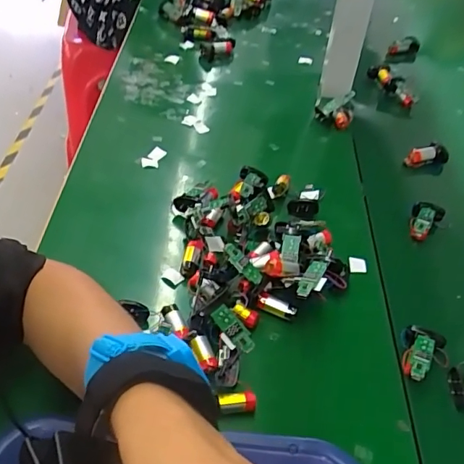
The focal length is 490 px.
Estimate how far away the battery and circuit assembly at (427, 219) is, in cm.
53.3
